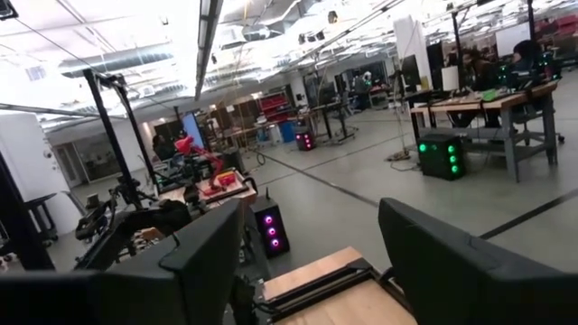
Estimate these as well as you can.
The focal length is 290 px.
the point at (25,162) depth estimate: 4.74m
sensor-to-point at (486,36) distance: 3.58m
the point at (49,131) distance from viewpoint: 4.93m
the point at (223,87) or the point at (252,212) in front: The point at (252,212)
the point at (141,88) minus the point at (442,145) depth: 1.93m
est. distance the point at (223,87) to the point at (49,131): 3.04m
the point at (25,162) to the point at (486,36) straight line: 6.99m
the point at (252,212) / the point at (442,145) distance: 2.24m
